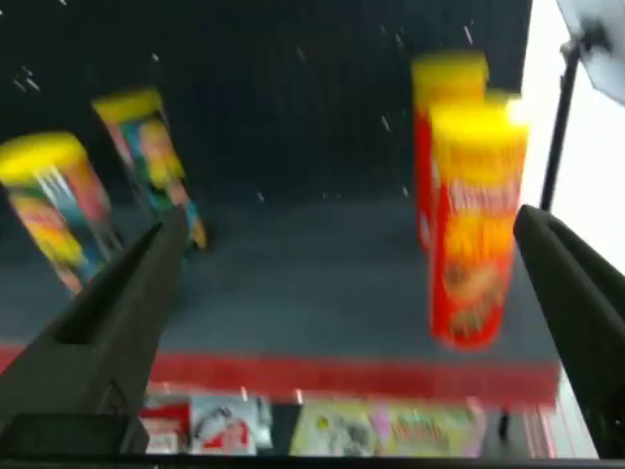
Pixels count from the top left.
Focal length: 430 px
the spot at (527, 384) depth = 37.2 cm
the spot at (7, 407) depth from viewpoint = 6.6 cm
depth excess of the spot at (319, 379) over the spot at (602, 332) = 31.4 cm
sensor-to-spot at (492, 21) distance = 49.1 cm
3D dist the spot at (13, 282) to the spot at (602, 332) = 71.4 cm
